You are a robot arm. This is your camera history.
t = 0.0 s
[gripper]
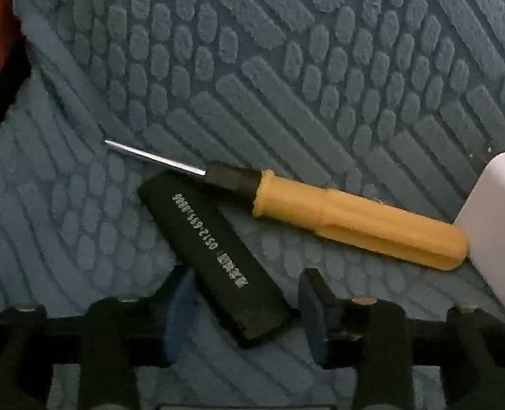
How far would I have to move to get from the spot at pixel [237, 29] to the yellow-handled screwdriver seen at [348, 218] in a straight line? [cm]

8.3

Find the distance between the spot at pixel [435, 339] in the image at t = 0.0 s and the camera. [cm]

9.2

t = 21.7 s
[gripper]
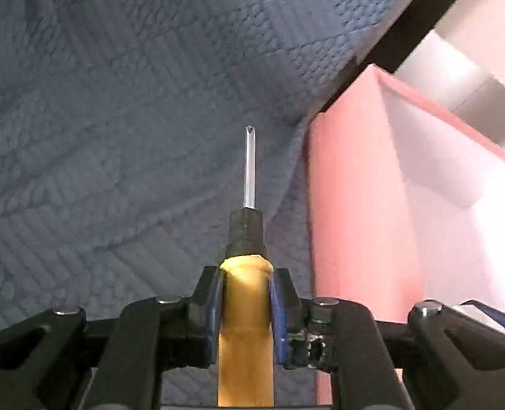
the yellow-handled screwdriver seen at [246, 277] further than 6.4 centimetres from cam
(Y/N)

Y

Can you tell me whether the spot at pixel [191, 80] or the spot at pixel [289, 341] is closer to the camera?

spot at pixel [289, 341]

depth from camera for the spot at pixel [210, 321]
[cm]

9.9

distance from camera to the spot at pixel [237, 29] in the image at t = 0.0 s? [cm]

15.9

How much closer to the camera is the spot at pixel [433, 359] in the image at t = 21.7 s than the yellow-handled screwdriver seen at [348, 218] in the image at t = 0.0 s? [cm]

10.1

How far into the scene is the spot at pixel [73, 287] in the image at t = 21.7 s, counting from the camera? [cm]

30.1

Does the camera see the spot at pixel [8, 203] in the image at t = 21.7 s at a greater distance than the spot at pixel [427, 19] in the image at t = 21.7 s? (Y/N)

N

